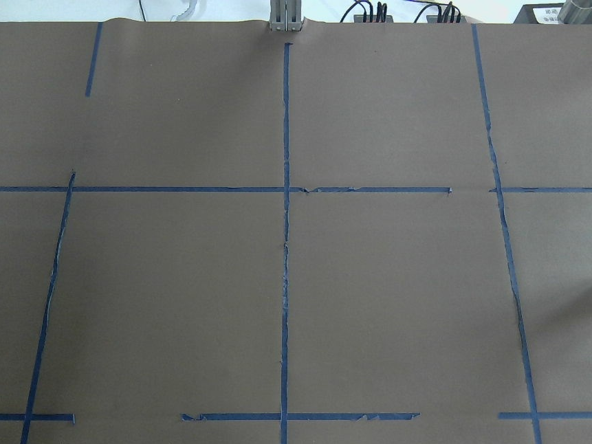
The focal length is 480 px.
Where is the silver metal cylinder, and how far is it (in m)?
(573, 12), 1.077 m
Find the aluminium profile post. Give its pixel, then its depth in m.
(284, 16), 0.993 m
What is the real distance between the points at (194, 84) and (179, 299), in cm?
45.2
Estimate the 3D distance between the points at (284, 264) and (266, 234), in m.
0.07
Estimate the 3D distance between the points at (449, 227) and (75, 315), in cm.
67.3
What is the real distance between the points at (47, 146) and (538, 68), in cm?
101.0
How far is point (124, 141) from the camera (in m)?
0.93
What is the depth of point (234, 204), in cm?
88.6
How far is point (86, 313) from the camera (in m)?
0.81
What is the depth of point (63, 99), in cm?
96.7
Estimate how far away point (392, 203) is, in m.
0.89
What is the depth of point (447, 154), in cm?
92.8
